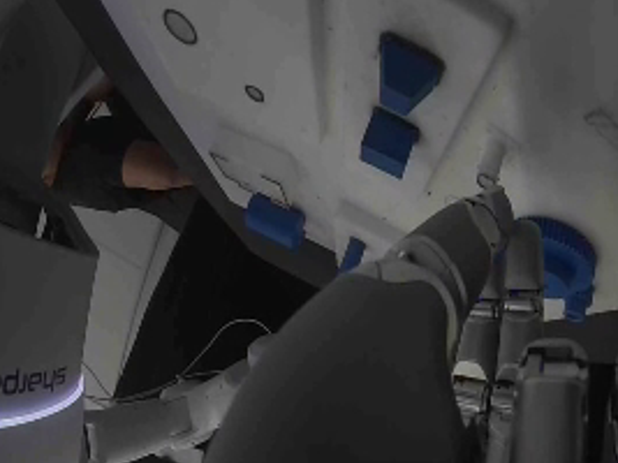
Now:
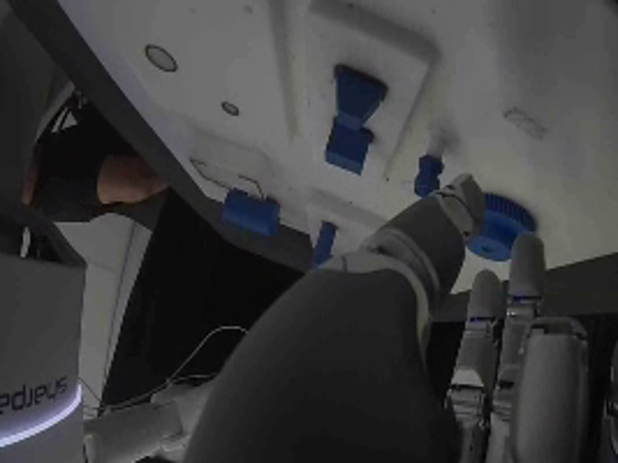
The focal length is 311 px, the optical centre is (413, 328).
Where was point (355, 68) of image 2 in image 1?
[406, 37]
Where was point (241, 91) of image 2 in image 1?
[267, 72]
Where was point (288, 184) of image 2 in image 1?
[315, 192]
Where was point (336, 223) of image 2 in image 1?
[366, 241]
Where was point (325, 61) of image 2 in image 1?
[369, 27]
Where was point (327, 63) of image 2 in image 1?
[372, 30]
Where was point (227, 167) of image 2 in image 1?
[250, 166]
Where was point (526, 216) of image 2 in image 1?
[589, 248]
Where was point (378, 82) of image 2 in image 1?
[433, 57]
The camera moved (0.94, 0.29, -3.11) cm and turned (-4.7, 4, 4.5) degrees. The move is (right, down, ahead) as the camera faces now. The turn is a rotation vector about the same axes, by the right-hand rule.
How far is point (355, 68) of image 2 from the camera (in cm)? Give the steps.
Match in image 1: (406, 37)
Lens distortion: too large to triangulate
Estimated depth ≈ 11.0 cm
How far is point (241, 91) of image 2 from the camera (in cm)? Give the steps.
Match in image 1: (267, 72)
Lens distortion: too large to triangulate
Estimated depth ≈ 13.5 cm
